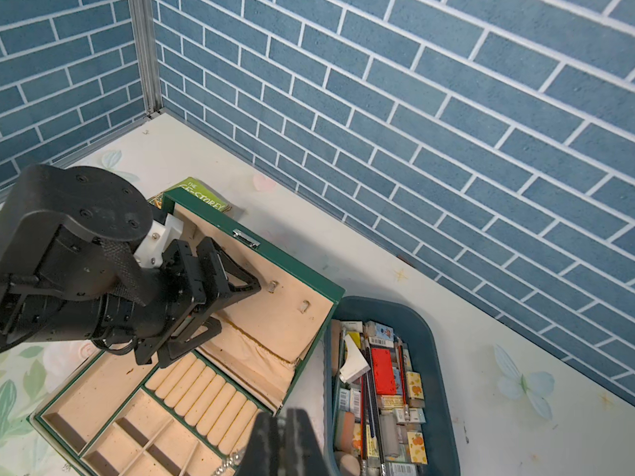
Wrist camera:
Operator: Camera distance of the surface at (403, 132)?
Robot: I'd say 56.7cm.
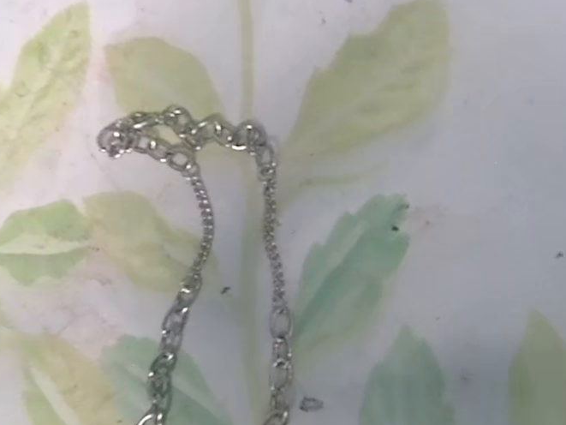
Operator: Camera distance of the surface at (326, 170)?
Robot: I'd say 15.2cm.
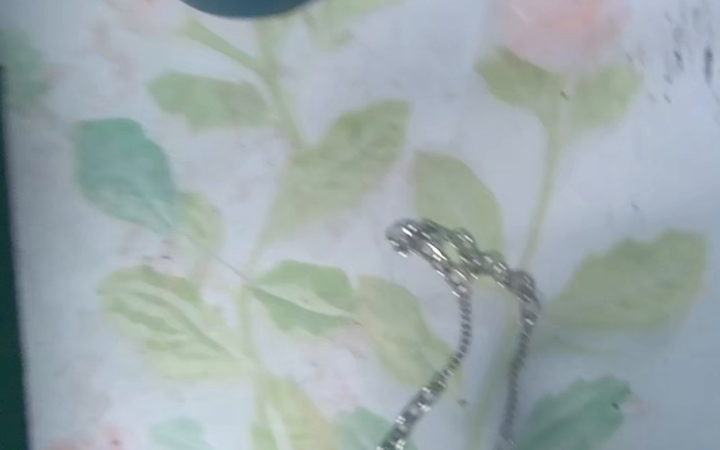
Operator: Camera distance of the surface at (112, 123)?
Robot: I'd say 19.5cm.
